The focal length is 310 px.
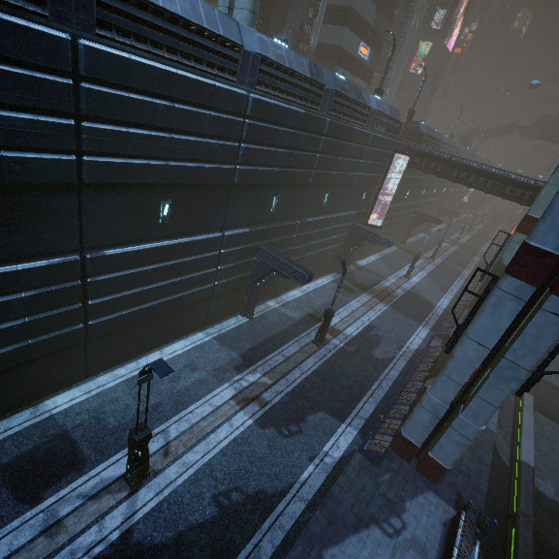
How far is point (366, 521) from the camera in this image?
11125 mm

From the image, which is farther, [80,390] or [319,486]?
[80,390]

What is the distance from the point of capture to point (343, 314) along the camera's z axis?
2257 centimetres

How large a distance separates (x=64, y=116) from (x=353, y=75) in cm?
3254

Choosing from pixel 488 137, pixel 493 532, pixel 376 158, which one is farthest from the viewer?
pixel 488 137

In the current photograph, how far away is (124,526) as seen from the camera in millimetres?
9500

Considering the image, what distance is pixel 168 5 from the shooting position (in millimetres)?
8995

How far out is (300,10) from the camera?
24.8 m

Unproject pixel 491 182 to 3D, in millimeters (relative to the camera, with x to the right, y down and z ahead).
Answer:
(16562, -7577, 23396)

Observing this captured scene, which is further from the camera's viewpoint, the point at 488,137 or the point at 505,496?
the point at 488,137

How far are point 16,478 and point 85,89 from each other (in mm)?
11509

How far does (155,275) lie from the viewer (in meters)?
12.9

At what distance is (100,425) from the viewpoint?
38.7 ft

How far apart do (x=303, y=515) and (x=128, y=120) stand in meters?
13.9

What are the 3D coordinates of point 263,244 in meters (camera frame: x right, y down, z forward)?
(-0.89, -1.97, 17.25)

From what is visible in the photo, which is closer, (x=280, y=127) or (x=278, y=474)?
(x=278, y=474)

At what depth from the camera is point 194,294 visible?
1530 centimetres

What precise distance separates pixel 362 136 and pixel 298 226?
7458mm

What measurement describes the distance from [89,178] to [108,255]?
272 cm

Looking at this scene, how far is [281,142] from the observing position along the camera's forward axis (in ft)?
47.9

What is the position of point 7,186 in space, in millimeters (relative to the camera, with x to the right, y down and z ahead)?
(-6987, -2406, 8145)

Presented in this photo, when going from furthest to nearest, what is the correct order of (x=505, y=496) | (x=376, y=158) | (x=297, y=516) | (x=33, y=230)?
(x=376, y=158)
(x=505, y=496)
(x=297, y=516)
(x=33, y=230)

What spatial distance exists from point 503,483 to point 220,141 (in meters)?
20.2
